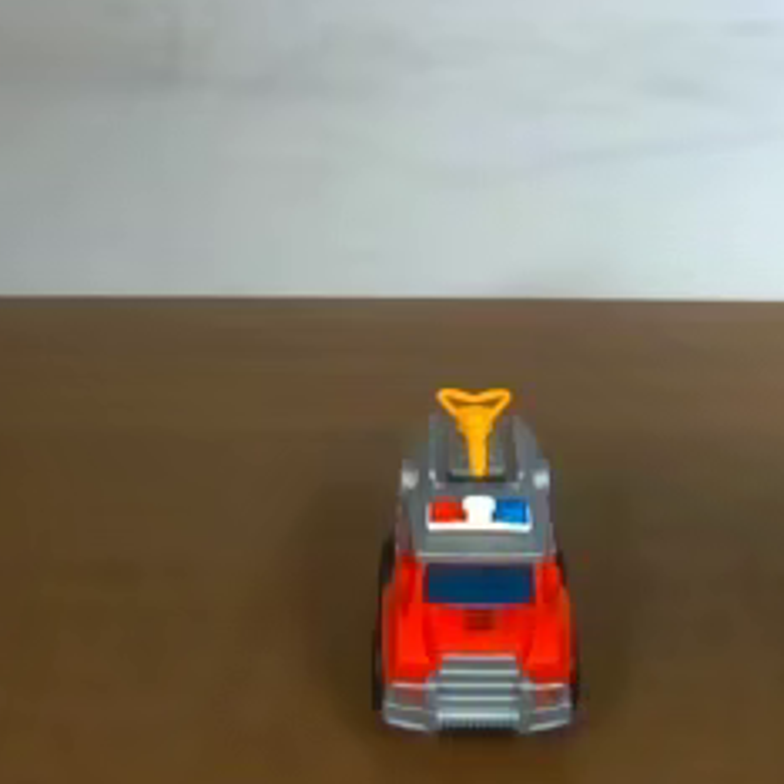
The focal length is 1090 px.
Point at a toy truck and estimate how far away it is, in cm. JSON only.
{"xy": [477, 641], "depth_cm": 32.4}
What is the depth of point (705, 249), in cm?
61.0
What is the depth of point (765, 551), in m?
0.42
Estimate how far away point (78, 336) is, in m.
0.59
